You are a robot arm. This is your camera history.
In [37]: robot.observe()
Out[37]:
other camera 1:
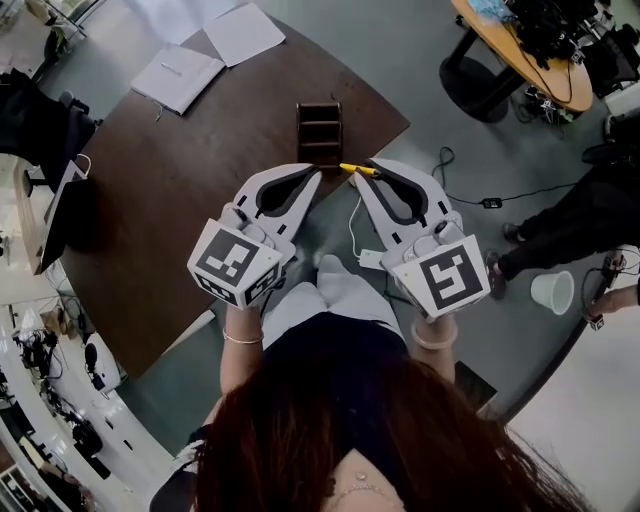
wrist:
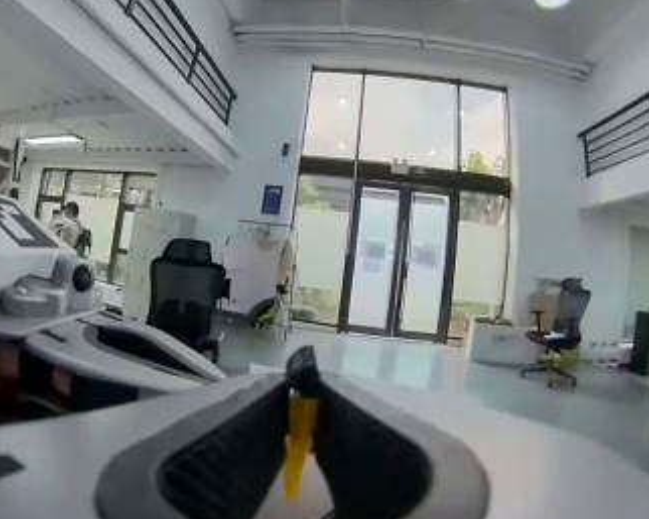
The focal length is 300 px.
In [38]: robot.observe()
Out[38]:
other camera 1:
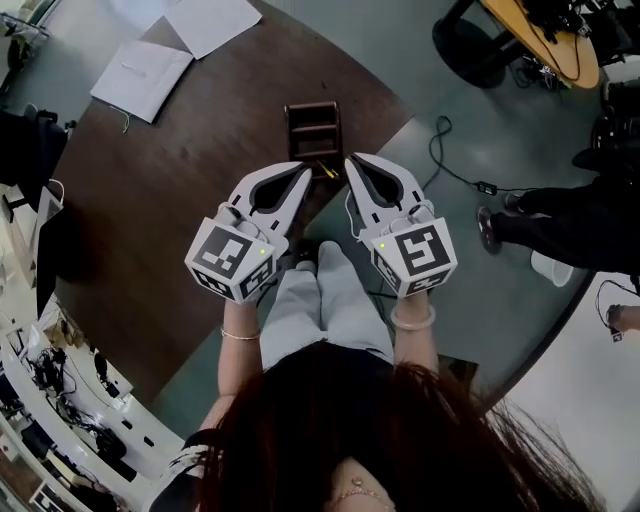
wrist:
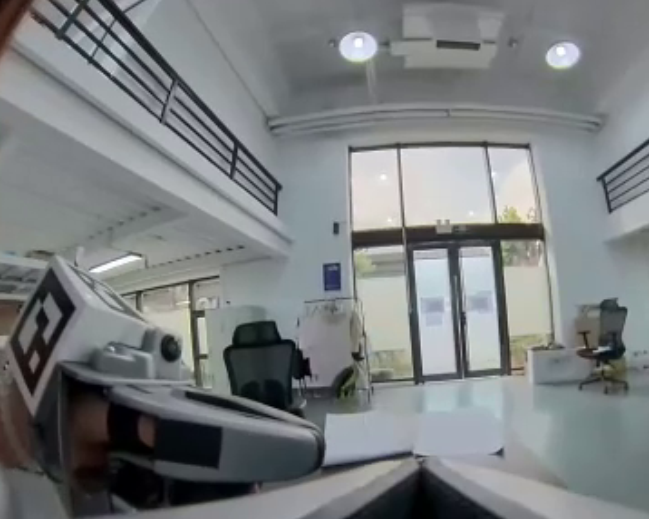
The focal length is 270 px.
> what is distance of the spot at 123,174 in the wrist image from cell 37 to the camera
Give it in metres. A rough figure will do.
4.7m
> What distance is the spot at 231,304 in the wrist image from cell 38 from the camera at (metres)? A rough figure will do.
4.8m
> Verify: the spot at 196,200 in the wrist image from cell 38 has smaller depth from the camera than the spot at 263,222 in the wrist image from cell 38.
Yes
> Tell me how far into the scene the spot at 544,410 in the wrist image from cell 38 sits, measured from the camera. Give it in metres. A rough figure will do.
1.8m
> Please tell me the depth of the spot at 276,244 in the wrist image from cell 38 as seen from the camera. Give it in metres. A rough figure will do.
4.4m
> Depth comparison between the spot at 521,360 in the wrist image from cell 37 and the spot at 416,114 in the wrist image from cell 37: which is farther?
The spot at 416,114 in the wrist image from cell 37
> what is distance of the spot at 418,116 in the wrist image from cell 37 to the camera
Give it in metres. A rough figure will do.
4.4m
